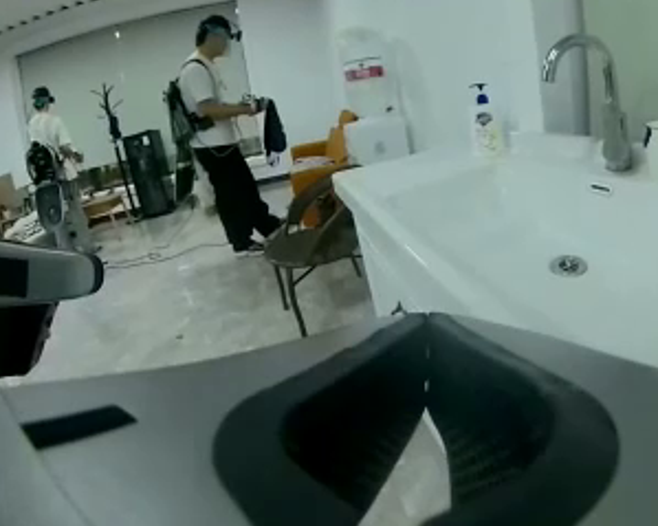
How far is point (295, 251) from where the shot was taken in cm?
144.3

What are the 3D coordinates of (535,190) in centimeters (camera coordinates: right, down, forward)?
(43.3, -13.5, 60.6)

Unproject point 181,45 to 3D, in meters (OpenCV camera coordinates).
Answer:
(-1.932, -2.399, 3.473)

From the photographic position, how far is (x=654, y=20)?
0.333 meters

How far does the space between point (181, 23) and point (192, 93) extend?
2395 mm

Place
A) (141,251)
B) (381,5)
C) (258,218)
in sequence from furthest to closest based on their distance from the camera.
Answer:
1. (141,251)
2. (258,218)
3. (381,5)

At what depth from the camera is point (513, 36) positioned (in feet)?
2.008

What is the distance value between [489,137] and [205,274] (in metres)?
2.185

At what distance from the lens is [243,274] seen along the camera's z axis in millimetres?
2348

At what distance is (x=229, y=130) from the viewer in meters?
2.191

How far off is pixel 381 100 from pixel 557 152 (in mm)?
1122

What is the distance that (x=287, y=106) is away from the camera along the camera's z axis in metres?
3.797

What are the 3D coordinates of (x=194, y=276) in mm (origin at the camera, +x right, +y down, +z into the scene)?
(-943, 118, 2484)

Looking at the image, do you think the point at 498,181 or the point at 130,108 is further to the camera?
the point at 130,108

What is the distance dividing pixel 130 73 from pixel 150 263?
8.081ft

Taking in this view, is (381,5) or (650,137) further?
(381,5)

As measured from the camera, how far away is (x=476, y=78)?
0.848m

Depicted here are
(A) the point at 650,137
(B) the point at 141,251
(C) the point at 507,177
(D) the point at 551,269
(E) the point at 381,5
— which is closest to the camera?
(A) the point at 650,137

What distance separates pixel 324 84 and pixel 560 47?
12.478 feet

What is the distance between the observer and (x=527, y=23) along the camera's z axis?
1.795 feet

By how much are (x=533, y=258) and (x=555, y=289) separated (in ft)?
0.313

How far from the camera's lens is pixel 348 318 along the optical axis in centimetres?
163.9

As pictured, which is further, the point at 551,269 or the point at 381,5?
the point at 381,5
